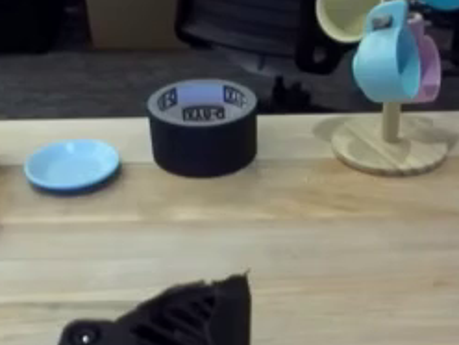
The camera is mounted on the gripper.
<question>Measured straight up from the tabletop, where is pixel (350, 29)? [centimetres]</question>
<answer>10.7 centimetres.</answer>
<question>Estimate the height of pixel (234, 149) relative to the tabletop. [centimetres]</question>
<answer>2.1 centimetres.</answer>
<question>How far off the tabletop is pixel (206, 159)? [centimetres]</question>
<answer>1.7 centimetres.</answer>
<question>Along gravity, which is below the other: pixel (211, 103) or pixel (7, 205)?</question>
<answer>Pixel (7, 205).</answer>
